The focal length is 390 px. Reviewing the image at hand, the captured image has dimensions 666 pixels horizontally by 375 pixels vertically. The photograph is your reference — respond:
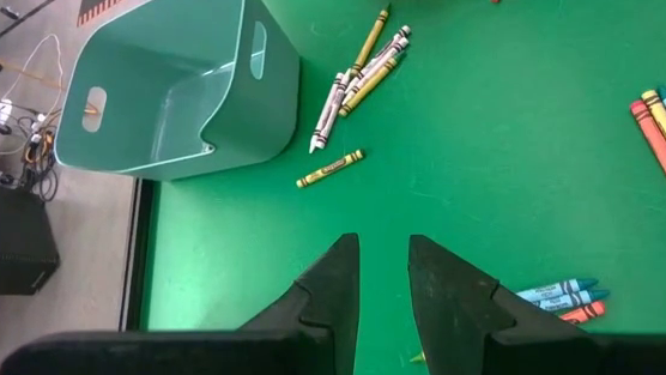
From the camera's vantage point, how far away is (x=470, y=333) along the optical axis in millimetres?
63

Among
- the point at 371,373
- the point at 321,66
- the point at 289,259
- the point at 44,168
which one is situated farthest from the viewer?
the point at 44,168

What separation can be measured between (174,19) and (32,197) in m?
2.589

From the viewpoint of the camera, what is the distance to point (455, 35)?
1.202 feet

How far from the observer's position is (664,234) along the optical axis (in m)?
0.246

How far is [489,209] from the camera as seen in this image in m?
0.308

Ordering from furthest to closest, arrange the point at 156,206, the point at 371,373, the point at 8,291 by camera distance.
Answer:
the point at 8,291
the point at 156,206
the point at 371,373

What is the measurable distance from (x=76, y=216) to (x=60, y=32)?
1.748 meters

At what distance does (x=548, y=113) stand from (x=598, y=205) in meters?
0.083

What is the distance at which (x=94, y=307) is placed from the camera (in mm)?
1938

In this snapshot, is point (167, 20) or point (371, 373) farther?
point (167, 20)

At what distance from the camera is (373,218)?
35.9 cm

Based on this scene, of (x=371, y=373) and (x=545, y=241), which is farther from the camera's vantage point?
(x=371, y=373)

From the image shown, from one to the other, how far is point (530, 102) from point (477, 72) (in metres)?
0.057

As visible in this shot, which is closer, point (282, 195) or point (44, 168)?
point (282, 195)

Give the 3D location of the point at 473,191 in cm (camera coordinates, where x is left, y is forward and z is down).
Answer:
(-11.7, 31.8, 0.3)

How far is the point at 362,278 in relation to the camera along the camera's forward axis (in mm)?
348

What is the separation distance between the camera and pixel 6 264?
1.995 meters

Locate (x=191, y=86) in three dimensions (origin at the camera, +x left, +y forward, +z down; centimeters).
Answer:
(20.0, 55.3, -14.2)

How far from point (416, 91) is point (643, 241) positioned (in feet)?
0.720

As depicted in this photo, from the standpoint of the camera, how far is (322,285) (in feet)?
0.241

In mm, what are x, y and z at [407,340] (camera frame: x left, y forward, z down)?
(-61, 313, 125)
